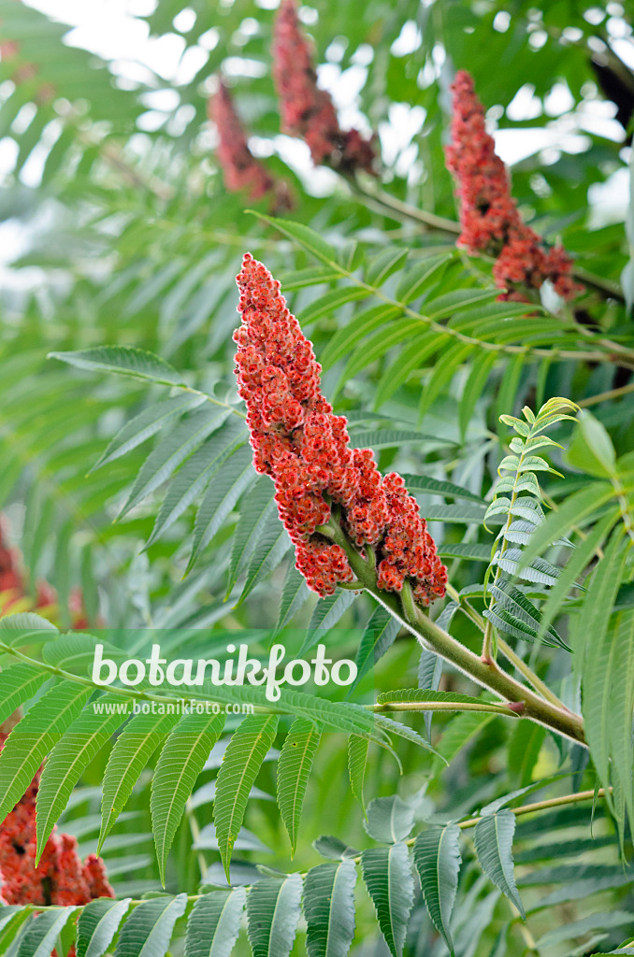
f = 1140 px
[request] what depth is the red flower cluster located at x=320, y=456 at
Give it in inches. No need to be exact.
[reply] 20 inches.
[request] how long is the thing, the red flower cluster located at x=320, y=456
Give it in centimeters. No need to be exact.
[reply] 18 centimeters.
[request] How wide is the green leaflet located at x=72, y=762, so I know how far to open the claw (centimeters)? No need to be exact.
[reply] 2 centimeters.
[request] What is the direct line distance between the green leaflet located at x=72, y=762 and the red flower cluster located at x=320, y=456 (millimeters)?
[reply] 197 millimeters.
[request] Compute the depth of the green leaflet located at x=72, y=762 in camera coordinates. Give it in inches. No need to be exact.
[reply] 22 inches.
